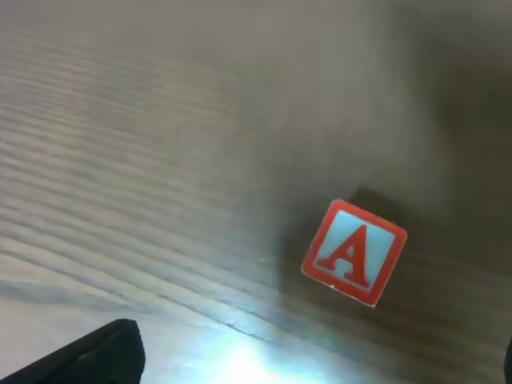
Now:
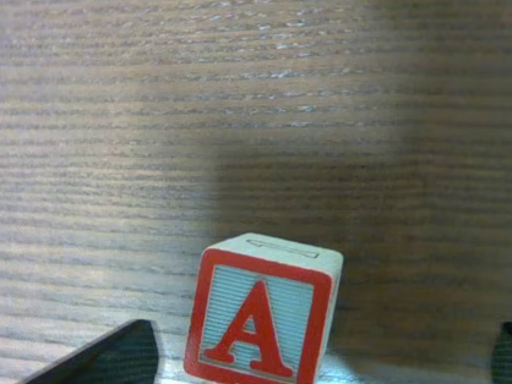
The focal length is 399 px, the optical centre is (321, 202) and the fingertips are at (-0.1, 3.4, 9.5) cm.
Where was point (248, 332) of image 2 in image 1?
[348, 254]
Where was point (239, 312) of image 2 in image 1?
[346, 241]
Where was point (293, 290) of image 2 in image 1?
[382, 235]
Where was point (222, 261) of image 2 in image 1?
[343, 208]
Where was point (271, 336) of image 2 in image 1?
[362, 260]
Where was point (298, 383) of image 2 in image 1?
[371, 292]
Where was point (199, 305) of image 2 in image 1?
[322, 231]
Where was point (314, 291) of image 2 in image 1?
[394, 239]
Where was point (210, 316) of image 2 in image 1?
[327, 240]
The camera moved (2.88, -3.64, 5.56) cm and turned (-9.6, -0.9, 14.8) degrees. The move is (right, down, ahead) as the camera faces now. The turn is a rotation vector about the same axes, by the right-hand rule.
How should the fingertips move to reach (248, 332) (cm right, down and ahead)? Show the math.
In image 1: (348, 254)
Lens distortion: small
Without the rotation = (348, 254) rotated by (9.6, 0.9, -14.8) degrees = (358, 178)
Shift in y = 178 - 332 = -154 px
Pixels from centre = 178 - 202 = -24 px
Depth = (focal length * move down - pixels from centre * move ahead) / shift = (399 * (-3.64) - (-24) * 5.56) / (-154) = (-1452.36 - (-133.44)) / (-154) = -1318.92 / (-154) = 8.6 cm
Right of the camera = (x - centre x) * depth / focal length = (248 - 321) * 8.6 / 399 = -1.6 cm
Down from the camera = (y - centre y) * depth / focal length = (332 - 202) * 8.6 / 399 = 2.8 cm
From the fingertips = (right, down, depth) - fingertips = (-1.6, 2.8, 8.6) - (-0.1, 3.4, 9.5) = (-1.5, -0.6, -0.9) cm
Between the fingers? yes
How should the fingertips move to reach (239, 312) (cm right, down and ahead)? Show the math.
In image 1: (346, 241)
Lens distortion: small
Without the rotation = (346, 241) rotated by (9.6, 0.9, -14.8) degrees = (353, 166)
Shift in y = 166 - 312 = -146 px
Pixels from centre = 166 - 202 = -36 px
Depth = (focal length * move down - pixels from centre * move ahead) / shift = (399 * (-3.64) - (-36) * 5.56) / (-146) = (-1452.36 - (-200.16)) / (-146) = -1252.2 / (-146) = 8.6 cm
Right of the camera = (x - centre x) * depth / focal length = (239 - 321) * 8.6 / 399 = -1.8 cm
Down from the camera = (y - centre y) * depth / focal length = (312 - 202) * 8.6 / 399 = 2.4 cm
From the fingertips = (right, down, depth) - fingertips = (-1.8, 2.4, 8.6) - (-0.1, 3.4, 9.5) = (-1.7, -1.0, -0.9) cm
Between the fingers? maybe
